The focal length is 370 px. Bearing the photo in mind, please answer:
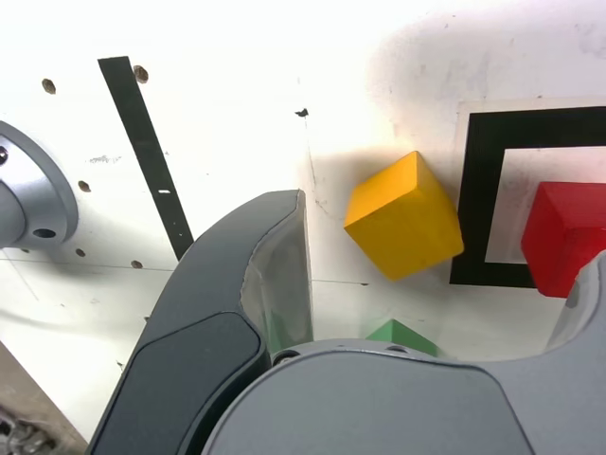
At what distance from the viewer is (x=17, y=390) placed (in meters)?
2.510

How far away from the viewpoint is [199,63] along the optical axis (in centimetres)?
18.8

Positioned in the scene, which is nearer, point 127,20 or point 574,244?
point 574,244

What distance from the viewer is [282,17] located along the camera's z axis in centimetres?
16.8

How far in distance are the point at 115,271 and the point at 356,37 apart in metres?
0.252

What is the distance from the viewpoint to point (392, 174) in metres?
0.184

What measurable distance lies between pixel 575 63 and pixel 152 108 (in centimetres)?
20.6

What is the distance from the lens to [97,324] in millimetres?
354

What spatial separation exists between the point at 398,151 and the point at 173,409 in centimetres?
16.4

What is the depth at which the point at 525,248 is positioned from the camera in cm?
19.6

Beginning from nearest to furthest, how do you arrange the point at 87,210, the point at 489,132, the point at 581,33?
the point at 581,33 → the point at 489,132 → the point at 87,210

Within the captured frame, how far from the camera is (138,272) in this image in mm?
294

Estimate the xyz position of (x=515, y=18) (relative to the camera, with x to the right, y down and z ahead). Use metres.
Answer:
(0.087, -0.085, 0.148)

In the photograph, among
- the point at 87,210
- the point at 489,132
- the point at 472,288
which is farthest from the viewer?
the point at 87,210

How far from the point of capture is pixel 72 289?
1.083ft

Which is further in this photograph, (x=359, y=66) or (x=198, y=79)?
(x=198, y=79)

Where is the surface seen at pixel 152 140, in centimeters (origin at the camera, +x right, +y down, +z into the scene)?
(-8.8, -5.2, 22.1)

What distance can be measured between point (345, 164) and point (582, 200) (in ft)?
0.366

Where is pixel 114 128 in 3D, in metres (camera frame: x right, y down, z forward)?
(-0.113, -0.060, 0.222)

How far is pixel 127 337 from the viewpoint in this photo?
1.163 feet

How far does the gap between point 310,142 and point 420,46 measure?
0.228 ft

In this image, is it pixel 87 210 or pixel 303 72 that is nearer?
pixel 303 72

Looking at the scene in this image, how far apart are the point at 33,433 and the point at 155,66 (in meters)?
3.554
